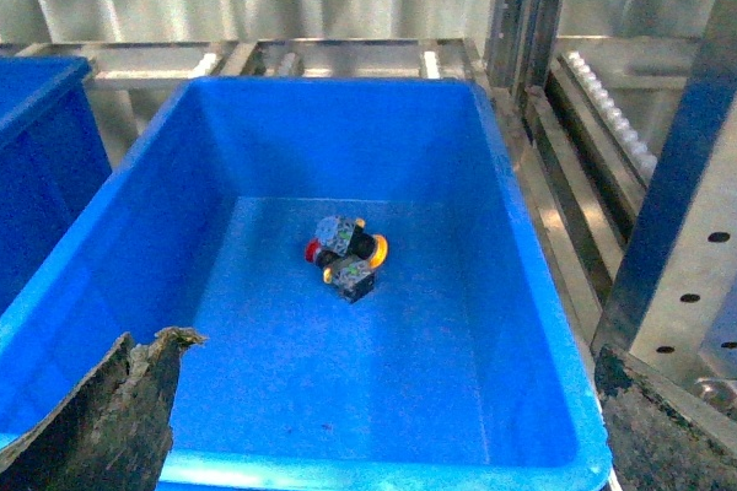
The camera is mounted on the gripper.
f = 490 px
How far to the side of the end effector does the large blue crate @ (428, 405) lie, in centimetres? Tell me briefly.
That's 6.2 cm right.
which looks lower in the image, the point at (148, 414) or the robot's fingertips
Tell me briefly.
In the image, the point at (148, 414) appears lower than the robot's fingertips.
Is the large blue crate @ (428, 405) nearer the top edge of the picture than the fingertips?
No.
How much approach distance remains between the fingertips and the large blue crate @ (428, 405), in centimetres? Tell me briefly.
22.7 cm from the fingertips.
